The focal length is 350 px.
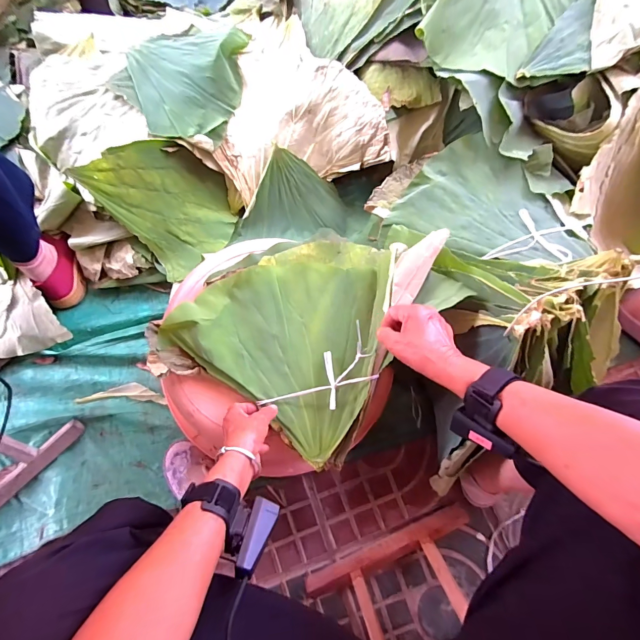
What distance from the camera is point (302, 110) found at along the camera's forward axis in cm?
71.9

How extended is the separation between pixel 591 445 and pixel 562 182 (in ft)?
1.89

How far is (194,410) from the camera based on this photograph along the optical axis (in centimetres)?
55.3

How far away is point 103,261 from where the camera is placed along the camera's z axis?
2.505ft

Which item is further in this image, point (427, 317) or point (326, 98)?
point (326, 98)

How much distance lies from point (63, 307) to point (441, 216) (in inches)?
31.62

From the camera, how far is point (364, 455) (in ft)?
2.24

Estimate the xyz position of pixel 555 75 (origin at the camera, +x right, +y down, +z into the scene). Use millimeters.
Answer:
(418, -433, 615)

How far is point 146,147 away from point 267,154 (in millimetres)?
241

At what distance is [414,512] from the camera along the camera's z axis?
66.5 centimetres

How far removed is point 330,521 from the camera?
26.16 inches

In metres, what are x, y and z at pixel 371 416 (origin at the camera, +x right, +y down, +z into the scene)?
(0.102, 0.193, 0.693)

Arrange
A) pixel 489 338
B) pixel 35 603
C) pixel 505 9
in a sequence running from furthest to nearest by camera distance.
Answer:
pixel 505 9
pixel 489 338
pixel 35 603

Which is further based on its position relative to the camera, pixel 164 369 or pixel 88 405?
pixel 88 405

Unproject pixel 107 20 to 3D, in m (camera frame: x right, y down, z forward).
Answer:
(-0.462, -0.649, 0.754)

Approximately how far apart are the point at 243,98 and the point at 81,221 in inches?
17.44

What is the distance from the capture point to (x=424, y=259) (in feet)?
1.71

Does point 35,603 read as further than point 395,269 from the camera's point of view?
No

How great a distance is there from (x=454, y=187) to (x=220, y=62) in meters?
0.53

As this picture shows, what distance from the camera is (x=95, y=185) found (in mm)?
675

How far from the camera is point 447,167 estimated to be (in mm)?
671

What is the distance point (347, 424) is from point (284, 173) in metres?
0.54

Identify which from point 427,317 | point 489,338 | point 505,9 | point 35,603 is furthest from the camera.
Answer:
point 505,9
